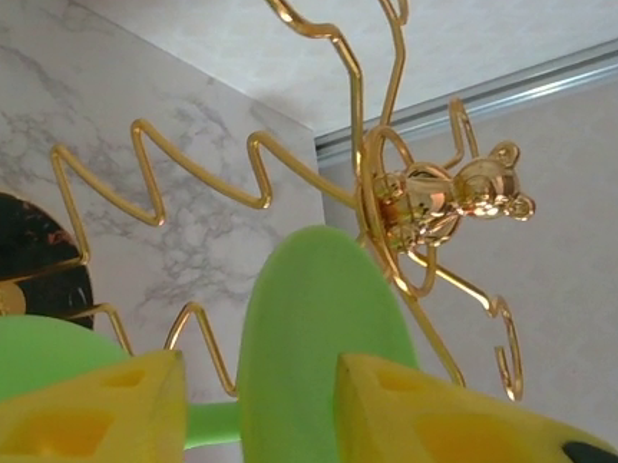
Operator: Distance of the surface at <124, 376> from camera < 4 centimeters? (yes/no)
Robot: No.
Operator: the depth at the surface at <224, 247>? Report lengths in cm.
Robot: About 60.6 centimeters.
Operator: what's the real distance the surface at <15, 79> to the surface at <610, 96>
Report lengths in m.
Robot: About 0.684 meters.
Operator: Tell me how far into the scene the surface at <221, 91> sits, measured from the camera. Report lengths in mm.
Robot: About 662 millimeters.
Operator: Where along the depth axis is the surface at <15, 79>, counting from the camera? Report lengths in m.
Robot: About 0.408 meters.
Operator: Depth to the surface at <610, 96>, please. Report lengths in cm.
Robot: About 72.7 centimeters.
